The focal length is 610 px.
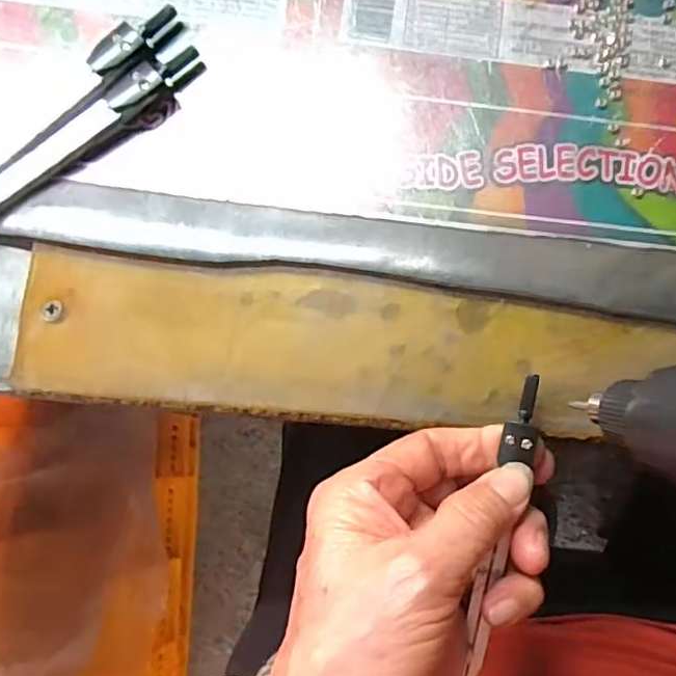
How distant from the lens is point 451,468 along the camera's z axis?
22.4 cm

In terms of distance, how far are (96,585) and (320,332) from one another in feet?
1.403

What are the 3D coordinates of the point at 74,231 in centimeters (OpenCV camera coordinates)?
(-9.5, -3.8, 25.9)

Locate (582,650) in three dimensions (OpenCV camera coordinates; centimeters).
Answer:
(12.3, 15.7, 27.5)

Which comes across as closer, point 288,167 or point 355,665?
point 355,665

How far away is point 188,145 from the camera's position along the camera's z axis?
27.3cm

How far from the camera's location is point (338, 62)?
0.898ft

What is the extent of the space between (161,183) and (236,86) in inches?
2.08

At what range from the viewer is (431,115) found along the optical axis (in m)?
0.261

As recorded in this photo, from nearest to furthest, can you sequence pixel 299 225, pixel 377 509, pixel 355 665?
pixel 355 665 → pixel 377 509 → pixel 299 225

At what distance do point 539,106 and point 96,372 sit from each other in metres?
0.207

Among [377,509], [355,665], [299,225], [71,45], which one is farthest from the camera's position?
[71,45]

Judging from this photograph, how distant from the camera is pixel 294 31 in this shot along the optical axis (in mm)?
279

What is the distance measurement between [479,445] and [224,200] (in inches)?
5.52

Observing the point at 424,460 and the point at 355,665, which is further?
the point at 424,460

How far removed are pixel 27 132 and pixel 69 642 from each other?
0.426 meters

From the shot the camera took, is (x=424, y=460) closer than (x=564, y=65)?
Yes

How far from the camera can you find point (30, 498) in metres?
0.512

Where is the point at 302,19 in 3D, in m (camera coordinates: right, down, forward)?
(-0.010, -0.132, 0.279)

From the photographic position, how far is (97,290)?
0.863 ft

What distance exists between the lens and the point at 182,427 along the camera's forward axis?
2.899ft

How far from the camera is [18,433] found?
1.631ft

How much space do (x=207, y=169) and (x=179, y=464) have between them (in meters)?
0.673
